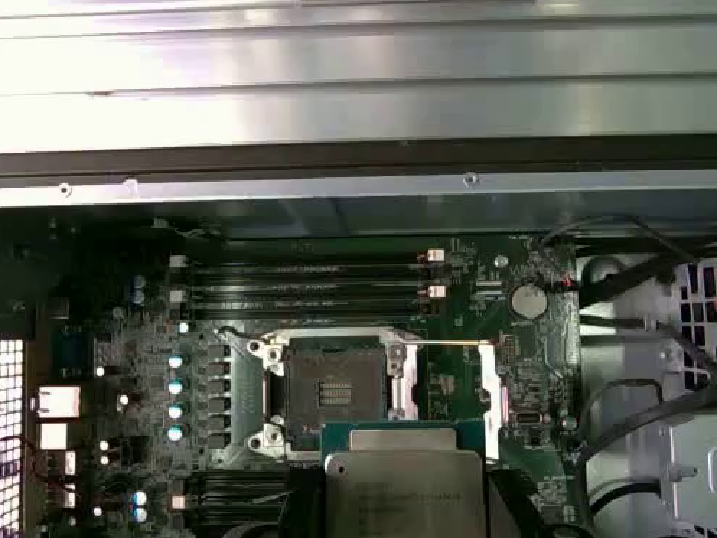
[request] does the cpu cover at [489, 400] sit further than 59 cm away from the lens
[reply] No
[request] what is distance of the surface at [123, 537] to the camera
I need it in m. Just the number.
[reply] 0.330
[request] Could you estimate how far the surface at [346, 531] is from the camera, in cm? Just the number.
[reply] 15.2
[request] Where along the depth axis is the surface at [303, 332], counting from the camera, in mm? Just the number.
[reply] 335
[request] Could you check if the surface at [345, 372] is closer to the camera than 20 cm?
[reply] No
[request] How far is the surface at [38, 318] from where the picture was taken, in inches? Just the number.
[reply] 12.3
